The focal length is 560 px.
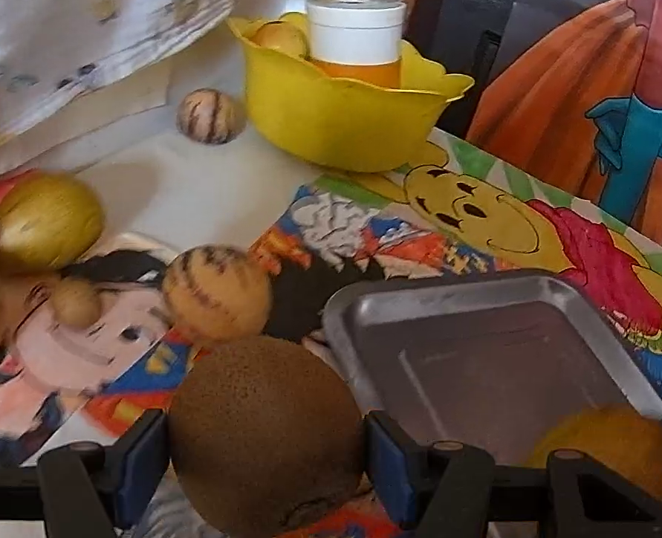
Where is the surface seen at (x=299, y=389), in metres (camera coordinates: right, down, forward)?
(-0.008, 0.030, 0.135)

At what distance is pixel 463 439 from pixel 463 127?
644 mm

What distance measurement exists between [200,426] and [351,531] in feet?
0.381

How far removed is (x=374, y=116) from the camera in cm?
41.6

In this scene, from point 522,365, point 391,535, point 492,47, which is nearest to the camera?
point 391,535

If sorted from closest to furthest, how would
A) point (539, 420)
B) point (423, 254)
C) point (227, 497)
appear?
point (227, 497)
point (539, 420)
point (423, 254)

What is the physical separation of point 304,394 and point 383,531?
116 mm

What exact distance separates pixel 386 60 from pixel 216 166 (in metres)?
0.165

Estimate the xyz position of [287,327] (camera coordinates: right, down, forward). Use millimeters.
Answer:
(-24, 32, 301)

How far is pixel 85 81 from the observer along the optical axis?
11.88 inches

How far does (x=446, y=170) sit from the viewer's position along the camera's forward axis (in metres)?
0.547

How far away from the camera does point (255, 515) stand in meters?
0.124

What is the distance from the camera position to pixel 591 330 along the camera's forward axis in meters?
0.348

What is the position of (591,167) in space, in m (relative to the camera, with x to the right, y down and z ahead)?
(0.407, -0.158, 0.780)

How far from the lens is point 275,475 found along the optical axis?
0.123 m

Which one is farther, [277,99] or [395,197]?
[395,197]

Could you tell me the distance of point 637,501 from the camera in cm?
7.4

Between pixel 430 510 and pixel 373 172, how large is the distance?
44.0 centimetres

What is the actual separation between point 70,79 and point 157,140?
147 millimetres

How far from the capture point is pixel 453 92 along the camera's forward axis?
479 mm

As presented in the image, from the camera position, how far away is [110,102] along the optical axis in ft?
1.215

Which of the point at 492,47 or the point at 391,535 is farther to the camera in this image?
the point at 492,47

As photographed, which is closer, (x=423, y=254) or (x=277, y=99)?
(x=423, y=254)
